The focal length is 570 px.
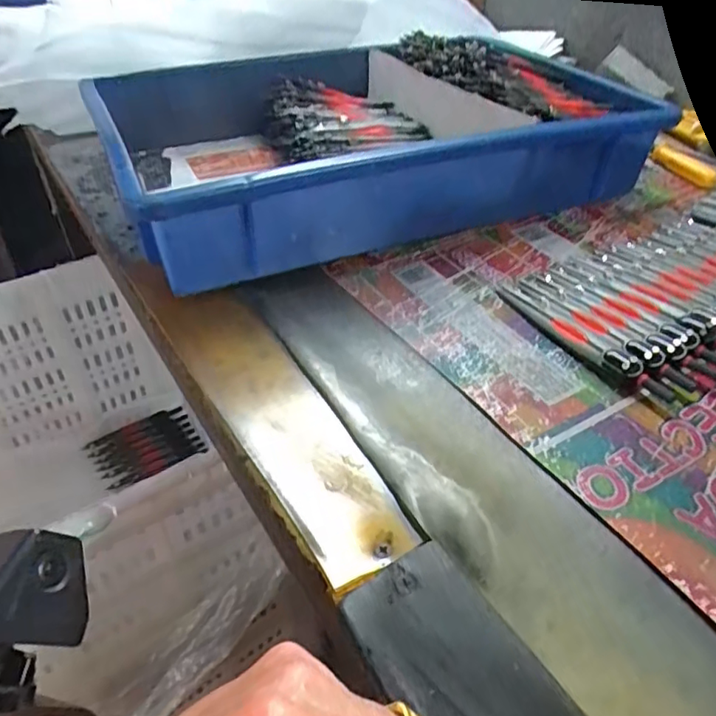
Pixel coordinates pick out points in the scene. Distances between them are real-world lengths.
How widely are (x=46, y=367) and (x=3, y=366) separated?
0.144 feet

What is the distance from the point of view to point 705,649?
0.681ft

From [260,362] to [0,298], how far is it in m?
0.408

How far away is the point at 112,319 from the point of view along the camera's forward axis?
2.203 feet

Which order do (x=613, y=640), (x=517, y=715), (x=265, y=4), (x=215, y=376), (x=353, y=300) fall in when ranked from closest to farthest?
(x=517, y=715)
(x=613, y=640)
(x=215, y=376)
(x=353, y=300)
(x=265, y=4)

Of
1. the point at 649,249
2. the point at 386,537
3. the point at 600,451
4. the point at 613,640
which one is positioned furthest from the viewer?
the point at 649,249

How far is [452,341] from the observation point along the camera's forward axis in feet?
1.128

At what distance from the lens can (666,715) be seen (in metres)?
0.192

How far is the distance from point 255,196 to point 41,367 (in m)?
0.464

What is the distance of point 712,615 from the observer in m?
0.216

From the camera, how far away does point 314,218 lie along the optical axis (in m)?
0.376

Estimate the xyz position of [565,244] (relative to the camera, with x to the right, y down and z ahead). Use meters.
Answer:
(0.155, -0.085, 0.424)

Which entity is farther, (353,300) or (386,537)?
(353,300)

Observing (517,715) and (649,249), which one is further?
(649,249)

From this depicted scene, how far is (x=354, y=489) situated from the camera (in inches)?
10.11

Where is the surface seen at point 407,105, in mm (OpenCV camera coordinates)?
(47, -239, 539)

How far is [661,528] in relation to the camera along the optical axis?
0.245 metres

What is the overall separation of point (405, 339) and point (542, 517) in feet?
0.450

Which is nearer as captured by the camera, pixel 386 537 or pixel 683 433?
pixel 386 537

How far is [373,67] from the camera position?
577 mm

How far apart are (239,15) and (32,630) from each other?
60.7 cm

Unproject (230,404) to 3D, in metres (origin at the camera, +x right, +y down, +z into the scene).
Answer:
(-0.068, 0.025, 0.304)

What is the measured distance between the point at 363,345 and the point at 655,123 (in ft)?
1.045
